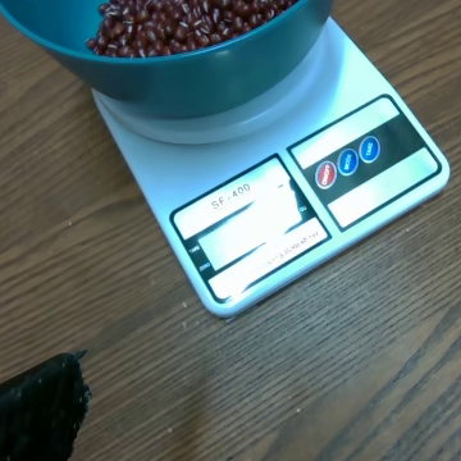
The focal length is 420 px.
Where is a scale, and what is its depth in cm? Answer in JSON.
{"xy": [277, 178], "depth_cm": 22.6}
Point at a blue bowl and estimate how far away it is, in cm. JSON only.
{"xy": [194, 83], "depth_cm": 17.1}
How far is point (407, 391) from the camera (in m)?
0.203
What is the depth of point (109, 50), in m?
0.224
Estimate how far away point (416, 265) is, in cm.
22.4
